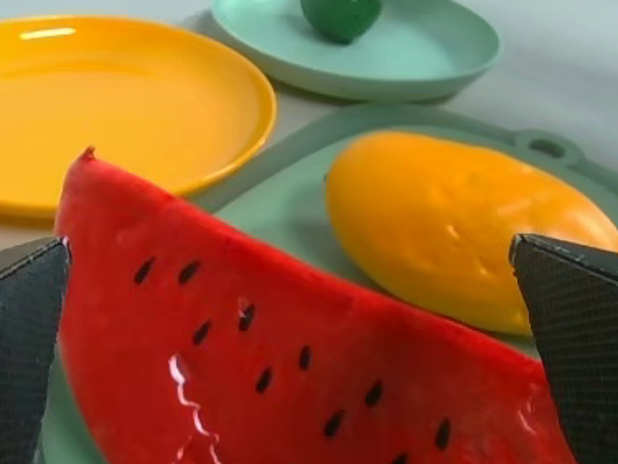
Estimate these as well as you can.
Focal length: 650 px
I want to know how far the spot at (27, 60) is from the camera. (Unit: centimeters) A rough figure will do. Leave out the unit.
36

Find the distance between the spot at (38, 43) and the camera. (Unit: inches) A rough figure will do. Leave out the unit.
14

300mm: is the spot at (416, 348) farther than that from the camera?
no

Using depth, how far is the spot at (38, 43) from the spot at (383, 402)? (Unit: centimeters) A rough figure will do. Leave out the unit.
33

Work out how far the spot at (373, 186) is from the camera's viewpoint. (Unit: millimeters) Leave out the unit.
236

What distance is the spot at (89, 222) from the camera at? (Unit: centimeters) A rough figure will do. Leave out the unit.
17

